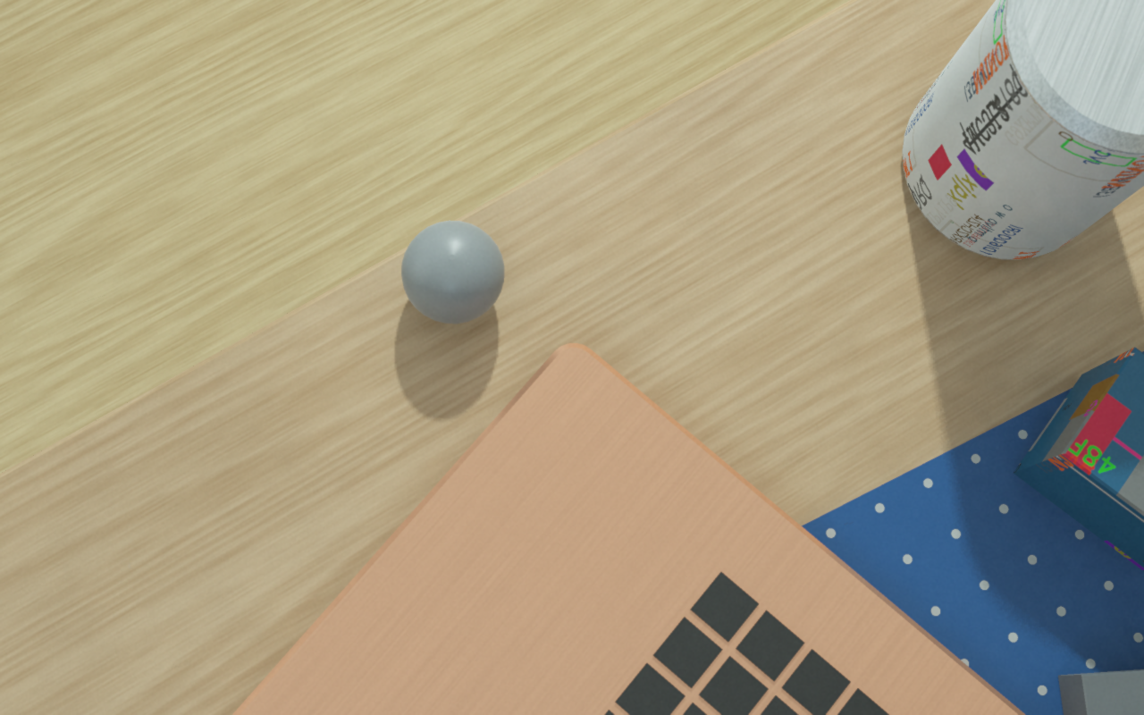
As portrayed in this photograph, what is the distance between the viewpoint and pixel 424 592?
44.4 centimetres

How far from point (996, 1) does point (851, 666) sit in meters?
0.21

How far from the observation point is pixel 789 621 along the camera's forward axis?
1.475 feet

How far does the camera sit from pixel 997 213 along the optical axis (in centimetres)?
45.8

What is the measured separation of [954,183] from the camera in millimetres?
462

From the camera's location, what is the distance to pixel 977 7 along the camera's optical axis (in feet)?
1.71

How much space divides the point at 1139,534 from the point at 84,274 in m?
1.03

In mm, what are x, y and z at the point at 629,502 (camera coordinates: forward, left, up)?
(455, -19, -48)

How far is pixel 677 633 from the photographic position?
17.54 inches

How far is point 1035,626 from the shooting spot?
0.47m

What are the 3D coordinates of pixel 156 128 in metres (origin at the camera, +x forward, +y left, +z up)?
(1.294, 0.387, 0.214)

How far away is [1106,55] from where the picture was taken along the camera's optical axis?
0.40 meters

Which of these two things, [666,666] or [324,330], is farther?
[324,330]

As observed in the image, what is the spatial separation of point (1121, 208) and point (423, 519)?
276 mm

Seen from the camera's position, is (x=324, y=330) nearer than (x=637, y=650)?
No

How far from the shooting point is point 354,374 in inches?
18.62

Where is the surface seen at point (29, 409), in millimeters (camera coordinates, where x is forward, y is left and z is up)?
(1227, 480, -46)

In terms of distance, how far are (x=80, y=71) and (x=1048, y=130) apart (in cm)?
110.1

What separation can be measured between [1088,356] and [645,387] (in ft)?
0.52

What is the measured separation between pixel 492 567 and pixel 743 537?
0.270ft
